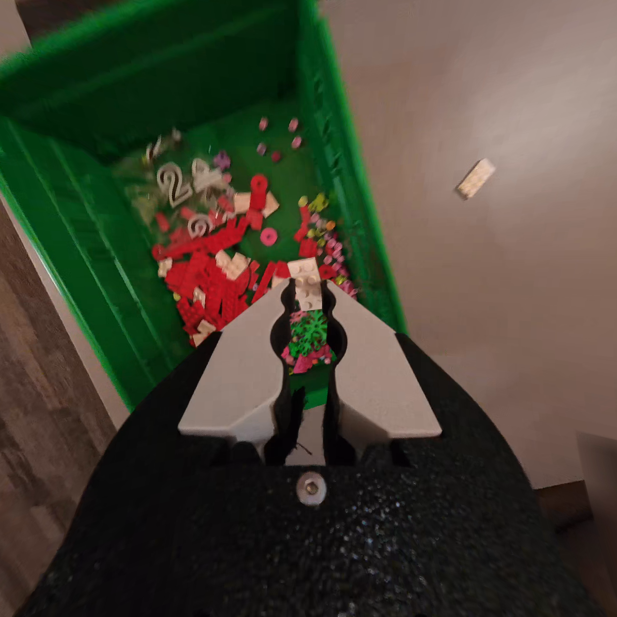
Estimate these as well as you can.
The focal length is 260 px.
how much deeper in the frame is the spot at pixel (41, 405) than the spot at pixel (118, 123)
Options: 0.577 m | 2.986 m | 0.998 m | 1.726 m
0.998 m
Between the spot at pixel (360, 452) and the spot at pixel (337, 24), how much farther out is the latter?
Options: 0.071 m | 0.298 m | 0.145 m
0.145 m
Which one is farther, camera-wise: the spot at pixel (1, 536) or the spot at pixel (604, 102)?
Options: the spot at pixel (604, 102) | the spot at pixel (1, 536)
the spot at pixel (1, 536)
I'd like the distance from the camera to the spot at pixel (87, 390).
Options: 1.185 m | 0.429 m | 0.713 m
1.185 m
